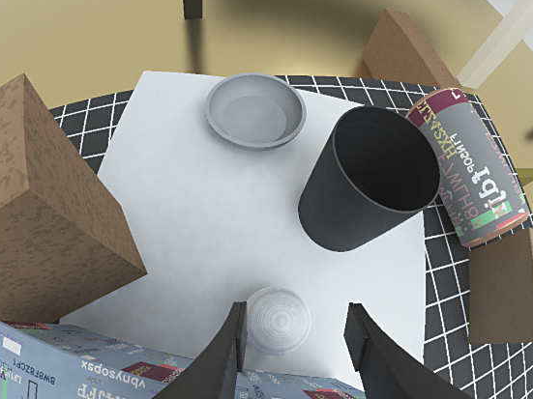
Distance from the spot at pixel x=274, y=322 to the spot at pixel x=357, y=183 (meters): 0.12
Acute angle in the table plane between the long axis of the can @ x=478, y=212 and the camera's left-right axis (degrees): 71
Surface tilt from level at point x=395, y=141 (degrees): 89
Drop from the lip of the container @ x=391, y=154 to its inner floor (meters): 0.07
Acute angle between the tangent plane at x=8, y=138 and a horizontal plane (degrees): 0
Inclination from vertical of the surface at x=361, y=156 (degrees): 2
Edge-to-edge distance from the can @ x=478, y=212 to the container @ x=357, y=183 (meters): 0.05
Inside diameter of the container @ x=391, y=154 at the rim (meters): 0.06
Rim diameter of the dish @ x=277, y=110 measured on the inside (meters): 0.07
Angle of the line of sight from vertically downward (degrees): 25
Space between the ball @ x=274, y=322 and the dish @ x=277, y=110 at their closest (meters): 0.09
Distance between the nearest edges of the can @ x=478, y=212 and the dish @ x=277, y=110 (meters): 0.09
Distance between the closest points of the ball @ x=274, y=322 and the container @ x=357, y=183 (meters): 0.04
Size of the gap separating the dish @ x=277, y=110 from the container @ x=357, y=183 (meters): 0.03
